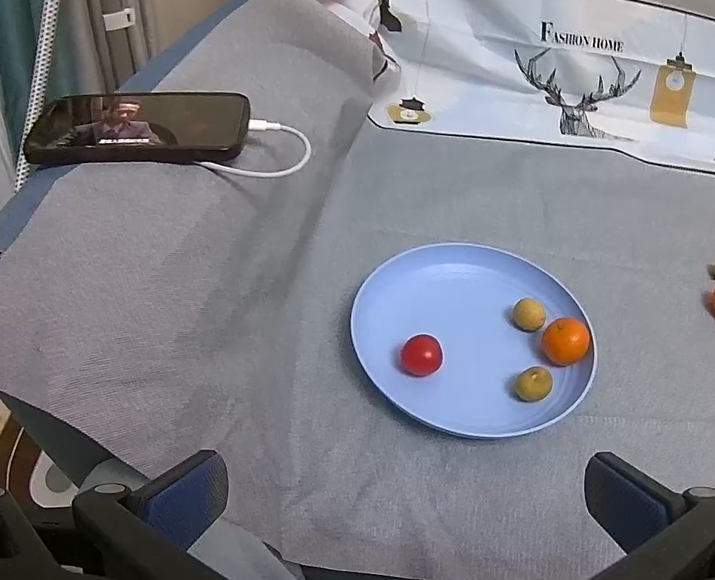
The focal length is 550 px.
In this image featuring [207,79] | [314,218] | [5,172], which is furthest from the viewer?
[5,172]

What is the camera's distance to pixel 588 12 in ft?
2.075

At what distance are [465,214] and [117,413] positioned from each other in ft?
1.330

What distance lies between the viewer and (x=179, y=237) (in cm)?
30.7

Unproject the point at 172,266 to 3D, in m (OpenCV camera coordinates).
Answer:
(-0.104, -0.014, 0.296)

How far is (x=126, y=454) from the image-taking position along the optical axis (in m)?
0.238

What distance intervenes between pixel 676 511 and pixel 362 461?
0.290 metres

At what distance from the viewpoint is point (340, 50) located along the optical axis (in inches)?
20.42

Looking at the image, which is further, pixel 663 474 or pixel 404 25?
pixel 404 25

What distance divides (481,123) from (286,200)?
37.3cm

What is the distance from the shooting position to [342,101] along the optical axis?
0.510 metres

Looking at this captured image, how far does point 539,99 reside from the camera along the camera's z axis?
714mm

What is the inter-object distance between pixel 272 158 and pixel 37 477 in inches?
29.65

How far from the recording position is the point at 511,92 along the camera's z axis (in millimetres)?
718

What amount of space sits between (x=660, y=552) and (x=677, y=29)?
2.589ft

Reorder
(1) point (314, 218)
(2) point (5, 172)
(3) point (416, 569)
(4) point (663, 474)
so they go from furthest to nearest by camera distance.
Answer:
(2) point (5, 172)
(1) point (314, 218)
(4) point (663, 474)
(3) point (416, 569)

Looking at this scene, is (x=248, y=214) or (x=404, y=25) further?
(x=404, y=25)

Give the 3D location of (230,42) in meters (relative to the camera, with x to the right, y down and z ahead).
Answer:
(-0.115, -0.218, 0.442)

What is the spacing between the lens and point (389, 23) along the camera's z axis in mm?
673

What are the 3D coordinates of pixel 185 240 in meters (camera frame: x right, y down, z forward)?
(-0.100, -0.030, 0.309)

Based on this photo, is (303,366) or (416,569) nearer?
(416,569)

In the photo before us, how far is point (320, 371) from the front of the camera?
16.01 inches
